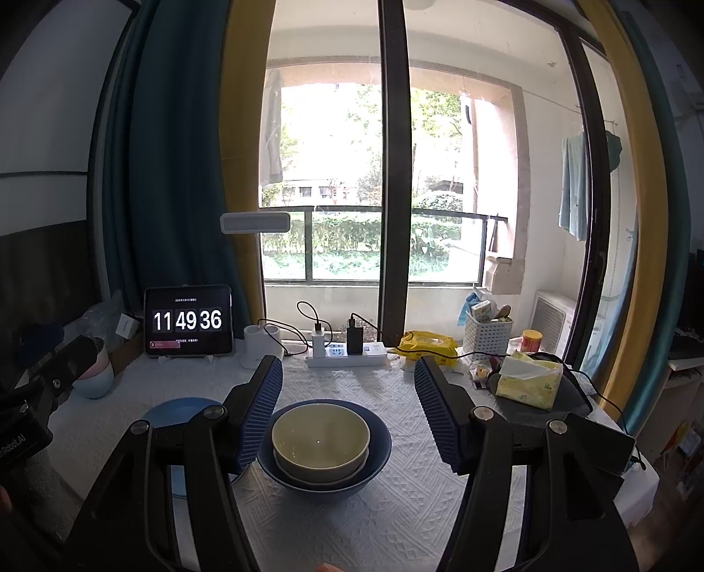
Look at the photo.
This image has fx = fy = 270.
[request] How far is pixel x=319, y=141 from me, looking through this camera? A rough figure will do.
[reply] 1.5 m.
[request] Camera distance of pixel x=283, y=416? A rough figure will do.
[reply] 0.3 m.
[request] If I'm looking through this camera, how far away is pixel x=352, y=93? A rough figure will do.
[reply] 1.3 m.
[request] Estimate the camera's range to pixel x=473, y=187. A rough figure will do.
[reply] 2.0 m.
